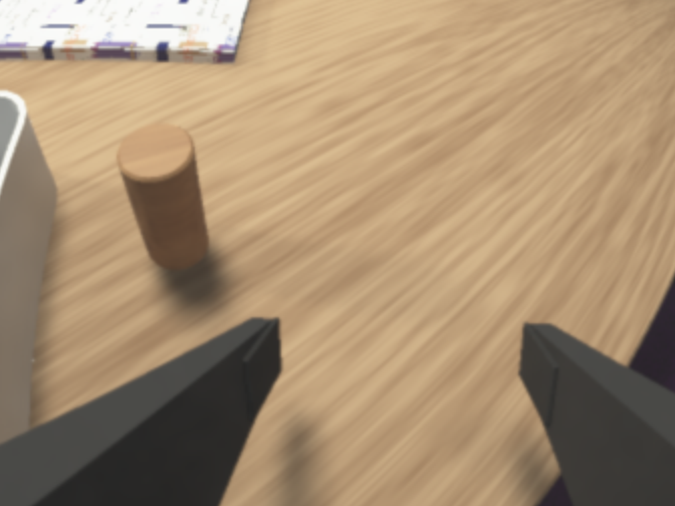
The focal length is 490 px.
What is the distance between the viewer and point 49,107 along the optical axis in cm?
23.5

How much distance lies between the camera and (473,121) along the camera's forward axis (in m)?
0.265

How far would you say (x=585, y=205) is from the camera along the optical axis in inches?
9.33

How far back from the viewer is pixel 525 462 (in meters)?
0.162

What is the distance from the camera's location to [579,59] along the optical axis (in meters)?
0.325

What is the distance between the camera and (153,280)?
19.0 centimetres

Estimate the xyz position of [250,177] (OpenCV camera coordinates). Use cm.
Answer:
(-4.1, -3.4, 22.4)

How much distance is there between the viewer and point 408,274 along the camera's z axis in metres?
0.205

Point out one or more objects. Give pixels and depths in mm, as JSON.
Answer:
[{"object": "book", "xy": [113, 9], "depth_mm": 276}, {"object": "cylinder", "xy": [165, 193], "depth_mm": 155}]

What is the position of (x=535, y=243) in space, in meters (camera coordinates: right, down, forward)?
(0.093, -0.003, 0.220)

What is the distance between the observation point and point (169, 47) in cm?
25.8
